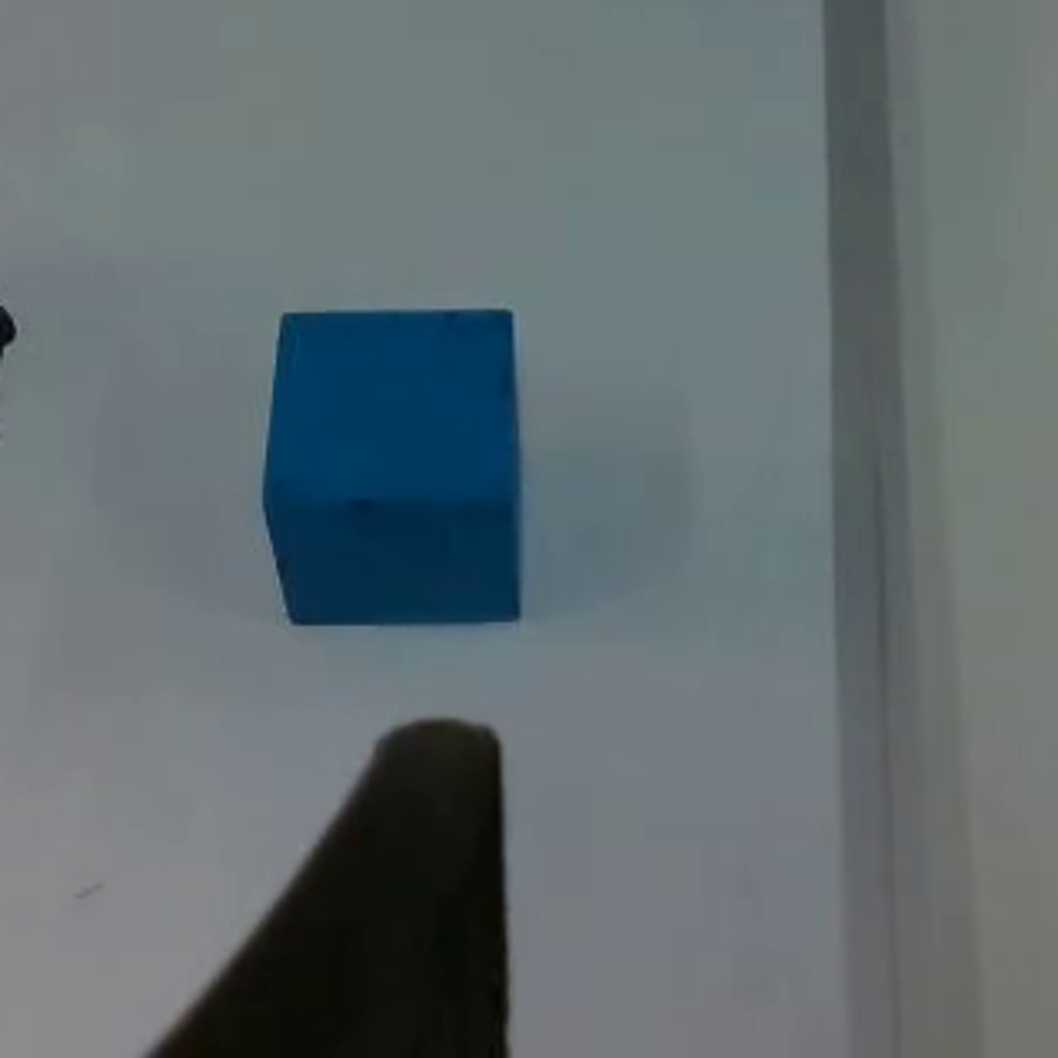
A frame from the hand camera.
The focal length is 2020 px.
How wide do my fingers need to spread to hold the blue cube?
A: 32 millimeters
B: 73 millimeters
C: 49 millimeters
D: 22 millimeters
C
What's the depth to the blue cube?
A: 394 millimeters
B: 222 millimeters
A
